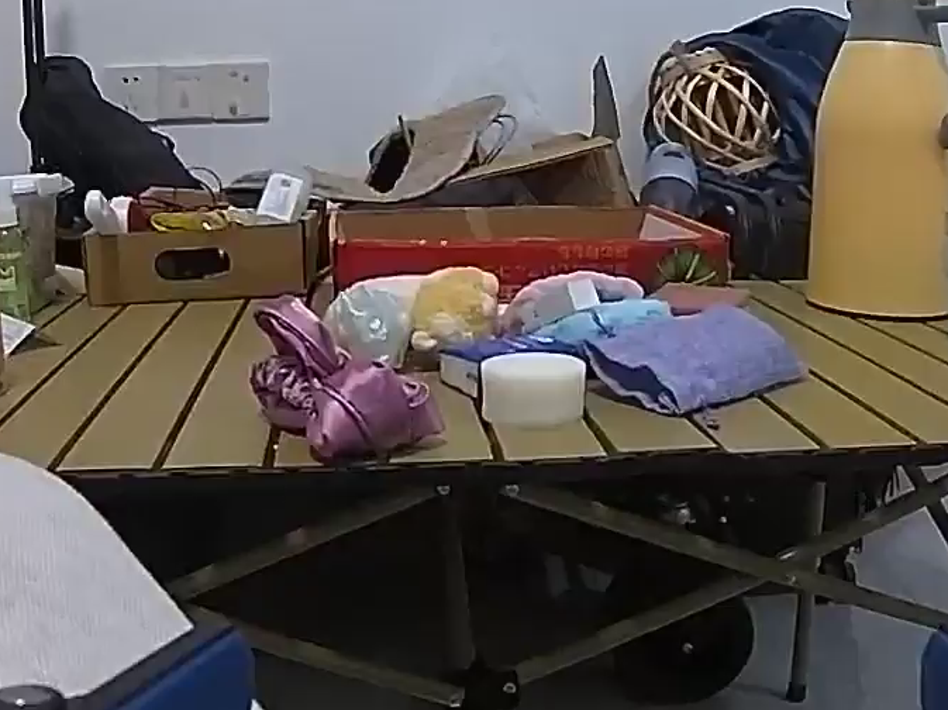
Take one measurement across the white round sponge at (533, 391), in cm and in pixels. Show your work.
True size ≈ 6.0 cm
Edges: (479, 398), (584, 386)
Apparent size = √((584 − 479)² + (398 − 386)²) = 106 px
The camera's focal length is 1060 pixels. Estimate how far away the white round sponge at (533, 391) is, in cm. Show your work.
Distance from the camera = focal length × true size / apparent size = 1060 × 6.0 / 106 = 60.0 cm
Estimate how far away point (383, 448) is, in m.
0.528
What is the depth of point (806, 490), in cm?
71.0
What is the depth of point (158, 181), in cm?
124.3
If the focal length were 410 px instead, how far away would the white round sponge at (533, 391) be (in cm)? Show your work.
Distance from the camera = focal length × true size / apparent size = 410 × 6.0 / 106 = 23.2 cm
